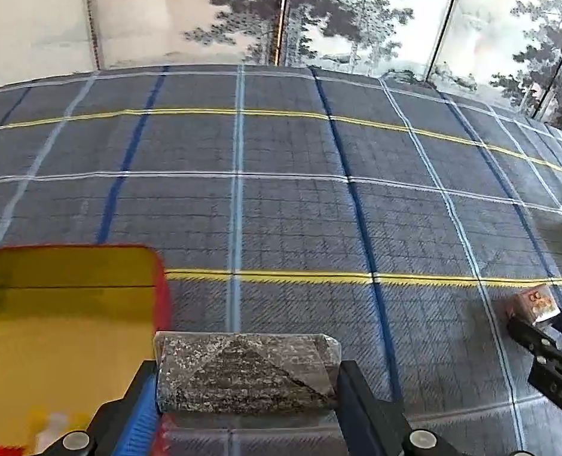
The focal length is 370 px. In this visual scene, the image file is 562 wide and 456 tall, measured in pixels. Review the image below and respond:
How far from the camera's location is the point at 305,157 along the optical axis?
0.35 m

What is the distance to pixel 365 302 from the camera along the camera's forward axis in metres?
0.25

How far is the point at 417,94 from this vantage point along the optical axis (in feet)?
1.67

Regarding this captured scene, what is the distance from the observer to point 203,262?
0.26 meters

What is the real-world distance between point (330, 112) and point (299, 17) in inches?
22.65

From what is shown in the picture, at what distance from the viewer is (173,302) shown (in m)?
0.23

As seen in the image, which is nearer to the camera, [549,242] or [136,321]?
[136,321]

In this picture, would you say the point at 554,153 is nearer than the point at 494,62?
Yes

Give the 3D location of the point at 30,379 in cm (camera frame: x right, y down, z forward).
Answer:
(-15.9, 9.2, 17.9)

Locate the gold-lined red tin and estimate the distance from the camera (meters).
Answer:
(25, 323), 0.202 meters

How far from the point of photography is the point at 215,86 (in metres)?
0.44

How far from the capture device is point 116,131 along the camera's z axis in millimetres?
357

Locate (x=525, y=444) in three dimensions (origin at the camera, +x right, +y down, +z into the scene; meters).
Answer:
(0.183, 0.147, 0.189)

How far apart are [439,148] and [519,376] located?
0.910 feet

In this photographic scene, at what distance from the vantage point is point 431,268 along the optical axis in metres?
0.28

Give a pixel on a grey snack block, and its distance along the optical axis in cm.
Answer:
(246,373), 10.6 cm

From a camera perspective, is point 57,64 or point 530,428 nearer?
point 530,428

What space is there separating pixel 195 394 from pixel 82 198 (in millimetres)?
250

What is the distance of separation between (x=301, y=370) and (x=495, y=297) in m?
0.24
